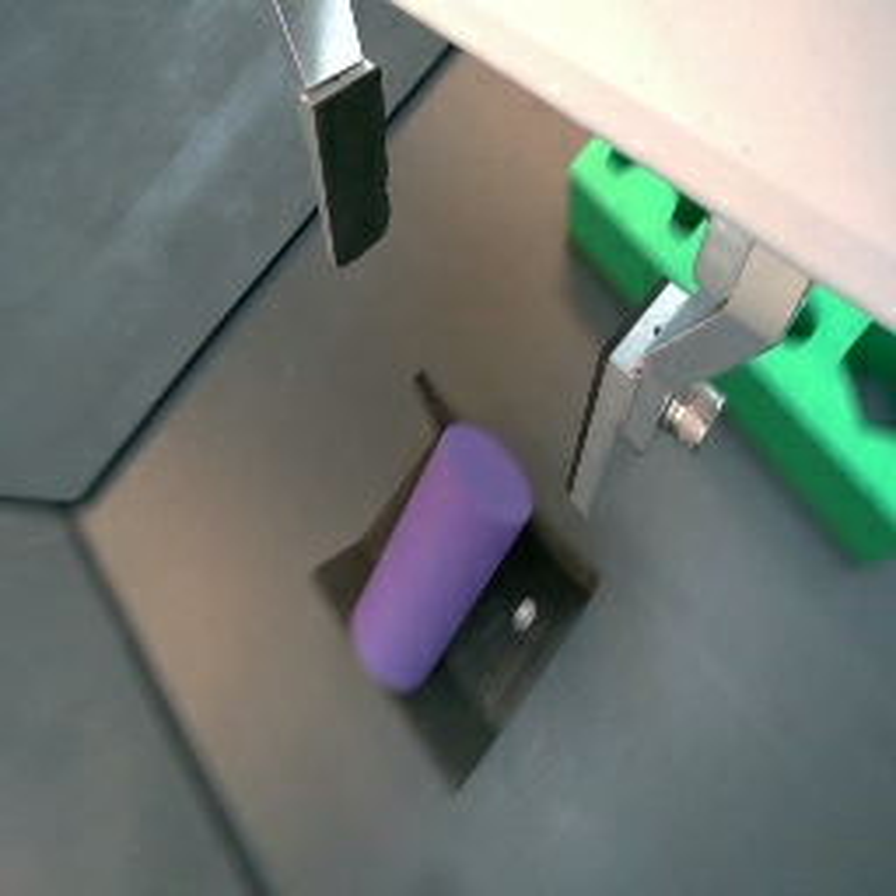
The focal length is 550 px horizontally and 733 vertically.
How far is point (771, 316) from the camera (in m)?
0.085
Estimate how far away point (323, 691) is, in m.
0.333
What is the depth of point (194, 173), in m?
0.377
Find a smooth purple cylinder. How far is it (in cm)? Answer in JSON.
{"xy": [470, 498], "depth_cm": 23.6}
